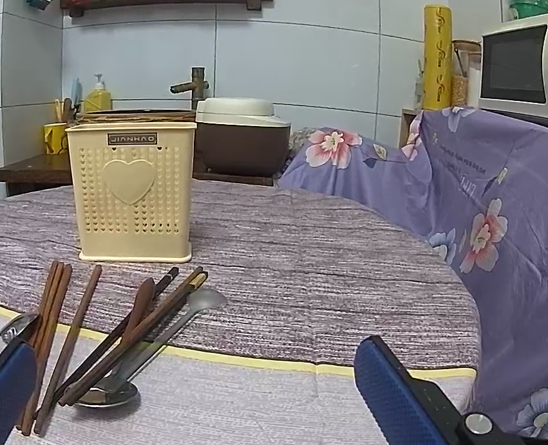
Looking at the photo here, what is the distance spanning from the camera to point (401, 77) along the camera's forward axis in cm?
136.0

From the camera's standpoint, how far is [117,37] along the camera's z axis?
126.2 centimetres

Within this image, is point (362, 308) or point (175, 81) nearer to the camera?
point (362, 308)

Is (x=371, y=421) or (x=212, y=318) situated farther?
(x=212, y=318)

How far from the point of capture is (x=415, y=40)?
1318mm

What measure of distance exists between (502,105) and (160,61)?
112.7cm

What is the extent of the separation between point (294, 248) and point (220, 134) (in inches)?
19.33

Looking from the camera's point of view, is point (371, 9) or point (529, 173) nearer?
point (529, 173)

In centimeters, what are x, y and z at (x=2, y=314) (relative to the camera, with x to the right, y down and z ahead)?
(-24.3, 8.5, 29.2)

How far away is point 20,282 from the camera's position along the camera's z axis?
0.350m

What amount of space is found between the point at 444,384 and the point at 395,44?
134.8cm

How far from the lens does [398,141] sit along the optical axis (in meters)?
1.433

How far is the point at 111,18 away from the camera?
1.237 metres

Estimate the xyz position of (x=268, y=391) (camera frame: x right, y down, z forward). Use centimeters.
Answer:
(-0.1, 11.6, 25.6)

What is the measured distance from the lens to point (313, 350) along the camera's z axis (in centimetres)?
30.5

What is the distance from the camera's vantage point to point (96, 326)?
0.302 meters

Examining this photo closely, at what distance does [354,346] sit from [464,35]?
1.330 m

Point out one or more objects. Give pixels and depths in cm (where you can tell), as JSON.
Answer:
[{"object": "wooden spoon", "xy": [141, 305], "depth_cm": 31.6}, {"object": "long metal spoon", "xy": [159, 344], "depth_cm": 29.0}, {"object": "single chopstick", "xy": [73, 337], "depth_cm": 27.2}, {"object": "cream holder", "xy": [133, 193], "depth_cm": 40.9}, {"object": "microwave", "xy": [529, 61]}]
